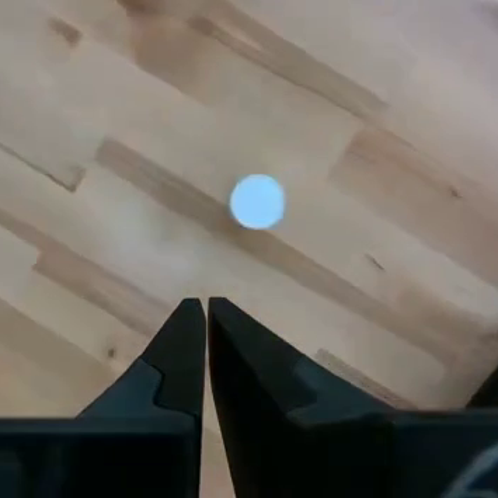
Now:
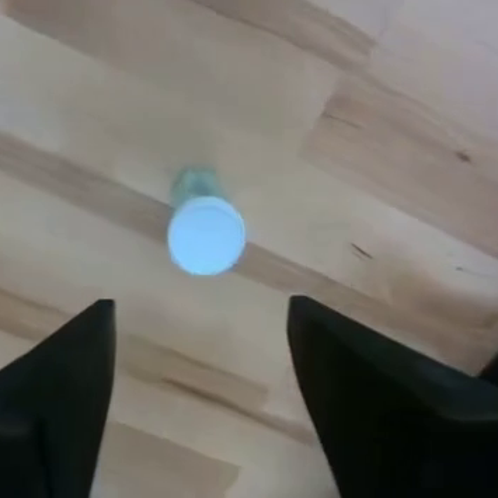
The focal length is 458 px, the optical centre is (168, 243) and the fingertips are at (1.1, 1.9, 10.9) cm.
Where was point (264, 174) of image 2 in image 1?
[301, 191]
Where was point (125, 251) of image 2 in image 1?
[188, 240]
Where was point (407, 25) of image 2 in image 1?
[410, 95]
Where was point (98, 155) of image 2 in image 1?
[180, 163]
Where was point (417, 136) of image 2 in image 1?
[419, 175]
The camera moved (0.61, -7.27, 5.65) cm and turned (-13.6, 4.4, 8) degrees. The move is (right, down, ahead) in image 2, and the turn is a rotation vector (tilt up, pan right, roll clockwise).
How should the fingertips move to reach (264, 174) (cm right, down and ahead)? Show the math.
Match in image 1: (301, 191)
Lens distortion: small
Corrected for the turn = (301, 191) rotated by (13.6, -4.4, -8) degrees = (254, 61)
Disparity in y = 61 - 174 = -113 px
Pixels from centre = 61 - 243 = -182 px
Depth = (focal length * move down - pixels from centre * move ahead) / disparity = (458 * (-7.27) - (-182) * 5.65) / (-113) = (-3329.66 - (-1028.3)) / (-113) = -2301.36 / (-113) = 20.4 cm
Right of the camera = (x - centre x) * depth / focal length = (264 - 168) * 20.4 / 458 = 4.3 cm
Down from the camera = (y - centre y) * depth / focal length = (174 - 243) * 20.4 / 458 = -3.1 cm
Offset = (right, down, depth) - fingertips = (4.3, -3.1, 20.4) - (1.1, 1.9, 10.9) = (3.2, -5.0, 9.5) cm
Would closing now pinch that exact spot? no
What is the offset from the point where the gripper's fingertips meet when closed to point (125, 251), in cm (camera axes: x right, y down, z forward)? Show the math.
Match in image 1: (188, 240)
Lens distortion: small
Corrected for the turn = (188, 240) rotated by (13.6, -4.4, -8) degrees = (144, 129)
Disparity in y = 129 - 251 = -122 px
Pixels from centre = 129 - 243 = -114 px
Depth = (focal length * move down - pixels from centre * move ahead) / disparity = (458 * (-7.27) - (-114) * 5.65) / (-122) = (-3329.66 - (-644.1)) / (-122) = -2685.56 / (-122) = 22.0 cm
Right of the camera = (x - centre x) * depth / focal length = (125 - 168) * 22.0 / 458 = -2.1 cm
Down from the camera = (y - centre y) * depth / focal length = (251 - 243) * 22.0 / 458 = 0.4 cm
Offset = (right, down, depth) - fingertips = (-2.1, 0.4, 22.0) - (1.1, 1.9, 10.9) = (-3.2, -1.5, 11.1) cm
Would closing now pinch that exact spot? no
